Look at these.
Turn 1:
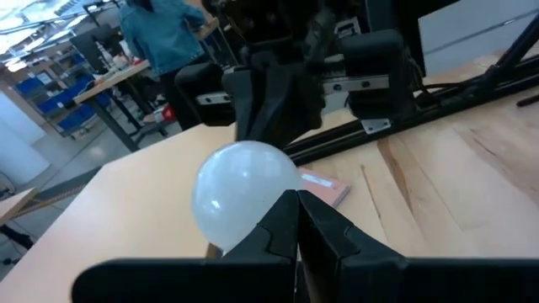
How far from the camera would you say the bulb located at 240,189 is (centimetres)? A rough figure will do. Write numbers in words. Twelve centimetres
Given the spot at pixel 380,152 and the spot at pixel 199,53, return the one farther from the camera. The spot at pixel 199,53
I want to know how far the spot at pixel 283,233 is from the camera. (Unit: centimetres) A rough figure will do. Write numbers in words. Seven centimetres
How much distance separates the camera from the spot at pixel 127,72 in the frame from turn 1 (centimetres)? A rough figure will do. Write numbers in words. Two hundred eight centimetres
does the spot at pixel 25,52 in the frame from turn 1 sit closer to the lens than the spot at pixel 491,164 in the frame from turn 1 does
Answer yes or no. No
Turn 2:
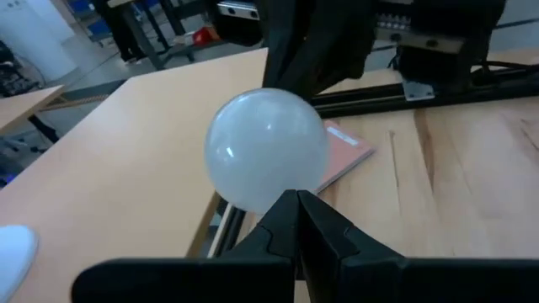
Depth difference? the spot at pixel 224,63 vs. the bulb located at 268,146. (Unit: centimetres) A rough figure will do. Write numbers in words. Eighty-seven centimetres
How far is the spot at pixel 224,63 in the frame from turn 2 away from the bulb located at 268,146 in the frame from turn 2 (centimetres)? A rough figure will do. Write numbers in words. Ninety-five centimetres
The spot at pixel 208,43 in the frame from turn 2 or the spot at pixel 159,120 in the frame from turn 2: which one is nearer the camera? The spot at pixel 159,120 in the frame from turn 2
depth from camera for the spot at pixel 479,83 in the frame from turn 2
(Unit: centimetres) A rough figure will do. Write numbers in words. Fifty centimetres
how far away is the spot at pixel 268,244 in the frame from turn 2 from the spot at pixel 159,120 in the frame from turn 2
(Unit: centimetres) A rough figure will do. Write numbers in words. Eighty-three centimetres
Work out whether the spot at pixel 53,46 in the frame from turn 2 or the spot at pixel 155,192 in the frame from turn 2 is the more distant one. The spot at pixel 53,46 in the frame from turn 2
